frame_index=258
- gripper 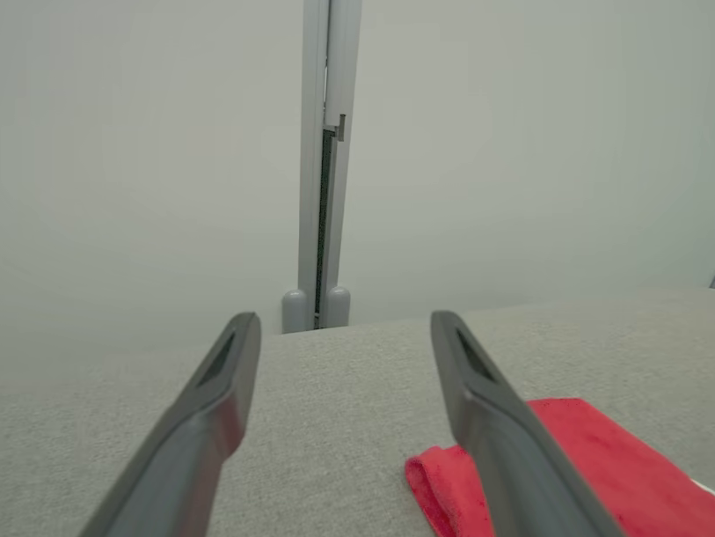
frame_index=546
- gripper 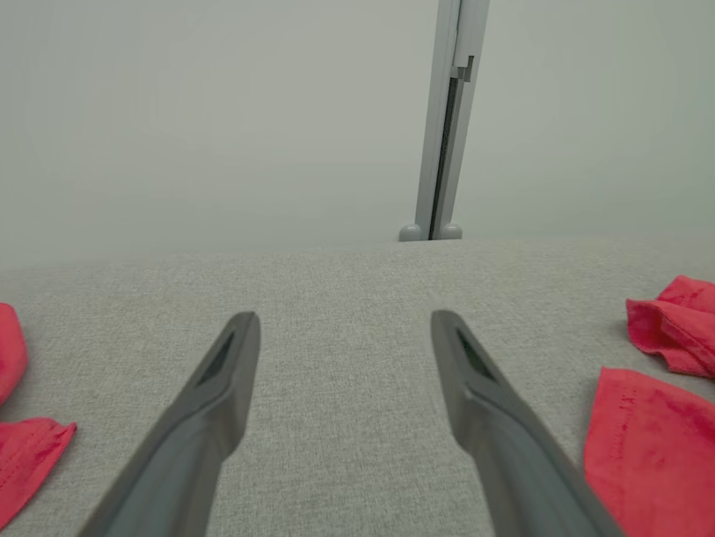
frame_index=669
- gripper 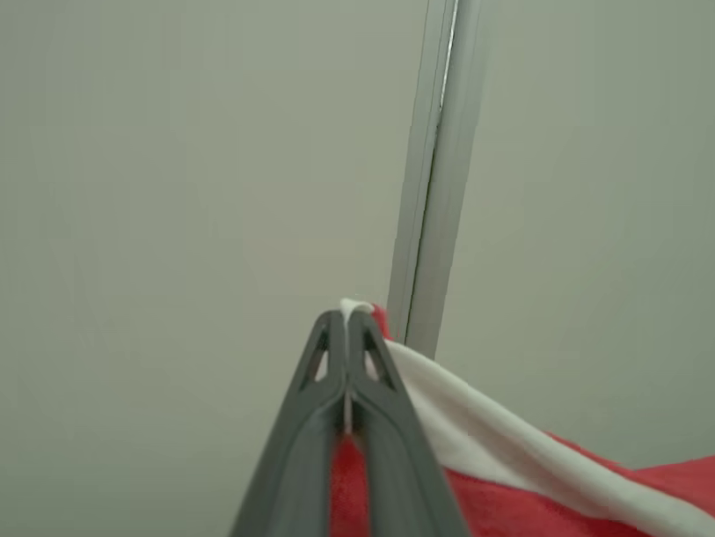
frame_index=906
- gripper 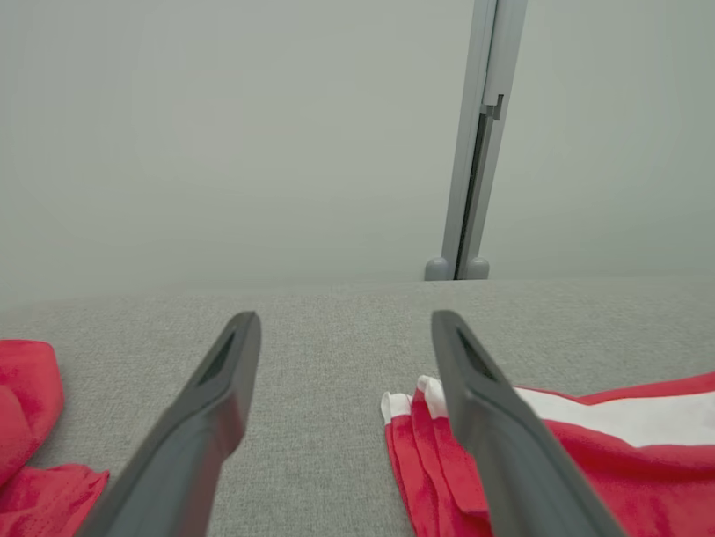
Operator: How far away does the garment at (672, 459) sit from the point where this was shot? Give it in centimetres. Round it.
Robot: ~19 cm
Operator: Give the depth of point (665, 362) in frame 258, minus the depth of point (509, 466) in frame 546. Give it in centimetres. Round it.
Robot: 29 cm
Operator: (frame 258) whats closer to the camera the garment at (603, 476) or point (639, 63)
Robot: The garment at (603, 476)
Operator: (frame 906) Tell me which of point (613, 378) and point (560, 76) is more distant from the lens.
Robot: Point (560, 76)
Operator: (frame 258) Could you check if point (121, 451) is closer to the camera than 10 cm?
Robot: No
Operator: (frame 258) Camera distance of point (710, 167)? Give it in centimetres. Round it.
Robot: ~86 cm
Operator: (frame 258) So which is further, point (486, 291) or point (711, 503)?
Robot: Point (486, 291)
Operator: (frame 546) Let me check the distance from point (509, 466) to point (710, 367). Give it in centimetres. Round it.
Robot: ~25 cm
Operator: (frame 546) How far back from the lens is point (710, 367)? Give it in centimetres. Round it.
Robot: ~24 cm
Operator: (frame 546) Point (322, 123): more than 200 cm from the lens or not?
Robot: No
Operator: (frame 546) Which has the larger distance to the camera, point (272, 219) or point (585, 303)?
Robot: Point (272, 219)
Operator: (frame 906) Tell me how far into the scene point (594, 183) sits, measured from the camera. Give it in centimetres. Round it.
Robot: ~72 cm
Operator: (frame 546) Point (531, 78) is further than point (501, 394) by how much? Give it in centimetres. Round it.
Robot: ~59 cm
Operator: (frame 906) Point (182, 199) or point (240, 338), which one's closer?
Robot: Point (240, 338)
